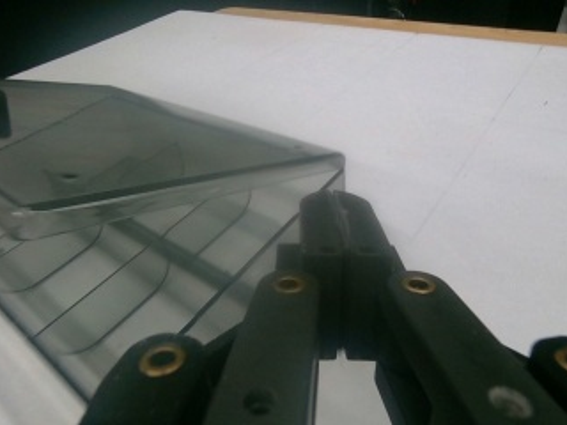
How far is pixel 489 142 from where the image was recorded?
9.40 inches

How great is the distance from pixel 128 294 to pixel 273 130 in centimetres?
15.8

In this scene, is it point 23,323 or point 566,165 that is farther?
point 566,165

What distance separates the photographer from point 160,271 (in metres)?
0.194

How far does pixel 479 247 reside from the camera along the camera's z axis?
0.177 metres

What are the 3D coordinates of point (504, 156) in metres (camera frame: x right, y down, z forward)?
(0.134, -0.034, 0.226)

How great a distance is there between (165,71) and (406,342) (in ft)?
1.393

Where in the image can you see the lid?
[119, 151]

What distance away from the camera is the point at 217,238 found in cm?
20.7

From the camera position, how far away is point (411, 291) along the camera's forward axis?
6.9 cm

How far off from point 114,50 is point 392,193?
457 millimetres

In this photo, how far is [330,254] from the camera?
79 mm

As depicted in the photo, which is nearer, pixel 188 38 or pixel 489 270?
pixel 489 270

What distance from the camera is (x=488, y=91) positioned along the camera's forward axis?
0.953 feet

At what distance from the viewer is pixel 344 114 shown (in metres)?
0.293

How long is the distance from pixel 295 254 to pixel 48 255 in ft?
0.612

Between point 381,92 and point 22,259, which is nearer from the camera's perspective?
point 22,259

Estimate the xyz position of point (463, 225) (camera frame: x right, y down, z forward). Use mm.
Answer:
(90, 7, 189)
